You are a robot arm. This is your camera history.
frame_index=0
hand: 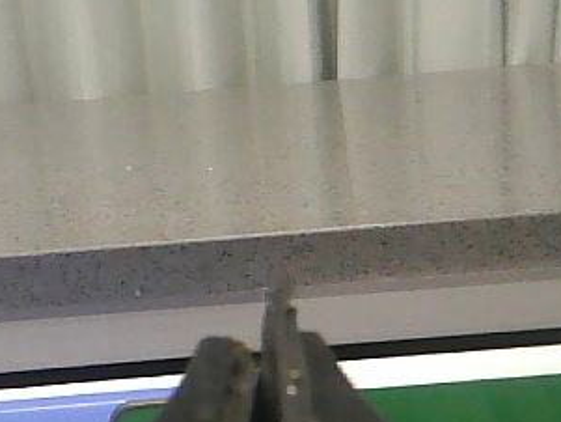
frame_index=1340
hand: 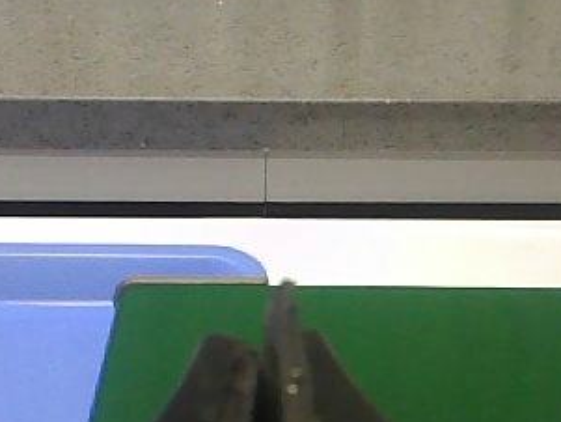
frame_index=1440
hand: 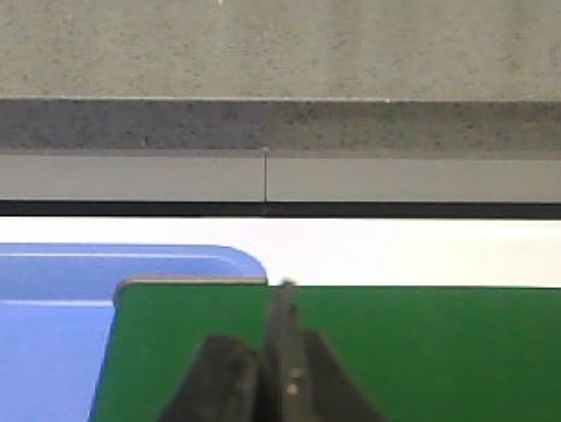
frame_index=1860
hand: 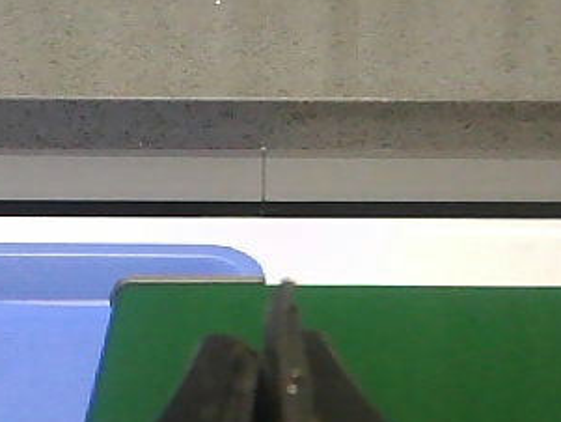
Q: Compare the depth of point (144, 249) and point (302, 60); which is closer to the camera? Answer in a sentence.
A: Between point (302, 60) and point (144, 249), the nearer to the camera turns out to be point (144, 249).
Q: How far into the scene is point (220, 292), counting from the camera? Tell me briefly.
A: The z-distance from the camera to point (220, 292) is 18.3 inches.
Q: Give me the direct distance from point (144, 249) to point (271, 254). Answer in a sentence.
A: The segment joining point (144, 249) and point (271, 254) has a length of 3.7 inches.
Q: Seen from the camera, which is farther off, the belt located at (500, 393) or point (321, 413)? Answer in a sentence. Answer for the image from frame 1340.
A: Given the belt located at (500, 393) and point (321, 413), the farther one from the lens is the belt located at (500, 393).
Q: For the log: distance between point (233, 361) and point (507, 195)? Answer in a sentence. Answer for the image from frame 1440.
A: In the real scene, point (233, 361) and point (507, 195) are separated by 22.2 inches, point to point.
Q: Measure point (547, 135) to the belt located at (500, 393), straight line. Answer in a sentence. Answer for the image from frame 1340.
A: Point (547, 135) and the belt located at (500, 393) sit about 10.1 inches from each other.
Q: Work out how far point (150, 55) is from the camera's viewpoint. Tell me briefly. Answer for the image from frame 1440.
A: Point (150, 55) sits 25.7 inches from the camera.
